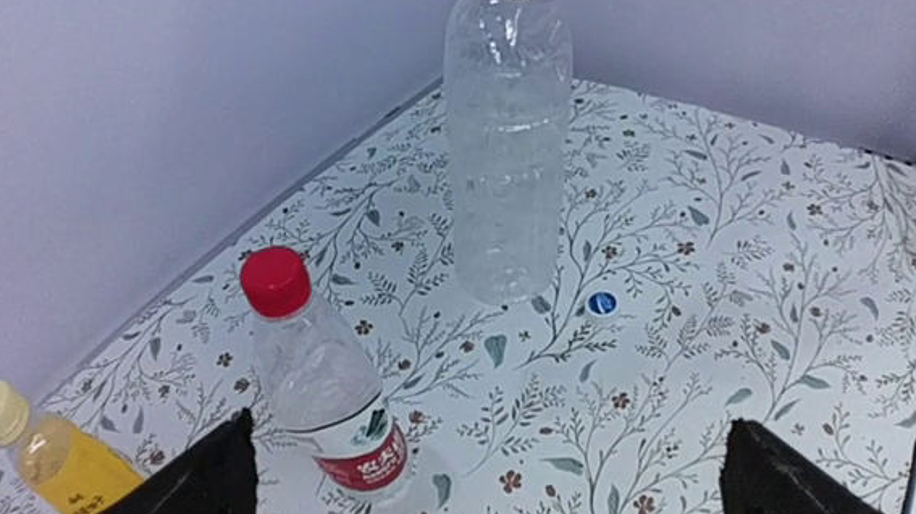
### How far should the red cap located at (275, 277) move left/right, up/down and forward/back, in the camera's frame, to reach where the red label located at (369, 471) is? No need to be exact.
2 centimetres right, 14 centimetres down, 8 centimetres forward

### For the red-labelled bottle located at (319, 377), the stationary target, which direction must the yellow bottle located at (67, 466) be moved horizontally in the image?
right

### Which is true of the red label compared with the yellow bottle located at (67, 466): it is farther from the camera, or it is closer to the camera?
farther

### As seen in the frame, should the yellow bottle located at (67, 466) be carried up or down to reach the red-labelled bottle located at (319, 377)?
up

